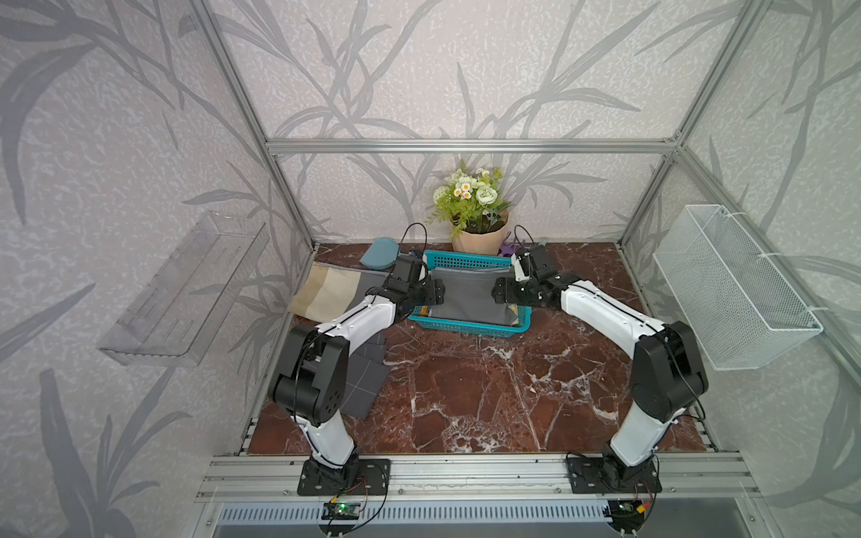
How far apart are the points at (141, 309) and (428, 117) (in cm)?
77.7
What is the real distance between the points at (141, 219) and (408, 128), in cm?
63.9
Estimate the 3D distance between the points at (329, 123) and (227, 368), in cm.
70.4
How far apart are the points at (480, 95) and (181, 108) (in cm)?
68.1
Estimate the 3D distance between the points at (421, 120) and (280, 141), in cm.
41.6
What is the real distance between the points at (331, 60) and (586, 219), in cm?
94.6
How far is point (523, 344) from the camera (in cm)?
97.0
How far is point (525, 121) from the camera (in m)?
0.938
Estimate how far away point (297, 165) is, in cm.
102.7
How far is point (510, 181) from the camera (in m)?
1.093
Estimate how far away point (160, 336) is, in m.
0.629
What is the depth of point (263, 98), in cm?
87.3
